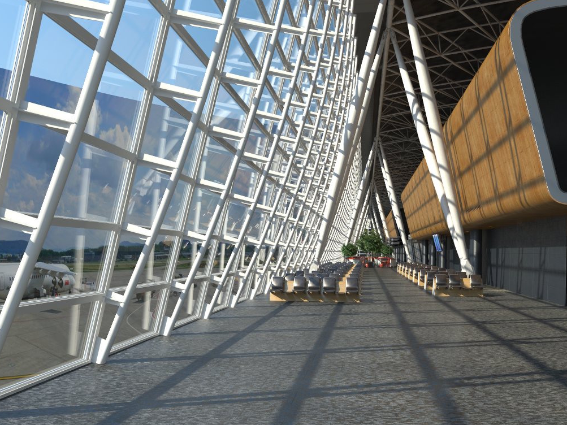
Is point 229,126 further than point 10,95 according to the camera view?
Yes

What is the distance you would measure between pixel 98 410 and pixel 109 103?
159 inches

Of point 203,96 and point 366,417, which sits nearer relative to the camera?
point 366,417

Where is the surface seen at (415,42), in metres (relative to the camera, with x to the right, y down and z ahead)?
(5.97, -7.63, 23.47)

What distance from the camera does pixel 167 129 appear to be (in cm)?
889

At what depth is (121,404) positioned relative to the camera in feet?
18.4

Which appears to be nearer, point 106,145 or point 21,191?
point 21,191

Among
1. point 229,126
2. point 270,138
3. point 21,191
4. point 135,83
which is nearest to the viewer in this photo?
point 21,191

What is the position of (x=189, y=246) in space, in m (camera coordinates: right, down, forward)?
(-2.13, 0.78, 11.31)

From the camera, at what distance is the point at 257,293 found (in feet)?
66.9

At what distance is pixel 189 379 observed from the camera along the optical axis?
6.75 meters

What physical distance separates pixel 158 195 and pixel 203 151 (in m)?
1.88

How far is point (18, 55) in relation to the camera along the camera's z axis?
206 inches

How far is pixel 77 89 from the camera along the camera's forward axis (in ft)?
20.5

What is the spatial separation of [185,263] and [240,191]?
3.68m

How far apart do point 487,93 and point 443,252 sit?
24387 millimetres

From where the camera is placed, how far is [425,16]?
29516 mm

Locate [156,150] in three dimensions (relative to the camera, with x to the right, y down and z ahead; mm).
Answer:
(-2163, -1054, 8681)

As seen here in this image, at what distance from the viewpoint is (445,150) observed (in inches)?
939

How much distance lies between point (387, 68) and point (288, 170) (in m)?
24.0

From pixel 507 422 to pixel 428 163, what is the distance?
2313 centimetres

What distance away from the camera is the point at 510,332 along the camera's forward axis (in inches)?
428

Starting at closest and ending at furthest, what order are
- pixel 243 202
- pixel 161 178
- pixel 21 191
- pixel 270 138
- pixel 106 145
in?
pixel 21 191 → pixel 106 145 → pixel 161 178 → pixel 243 202 → pixel 270 138
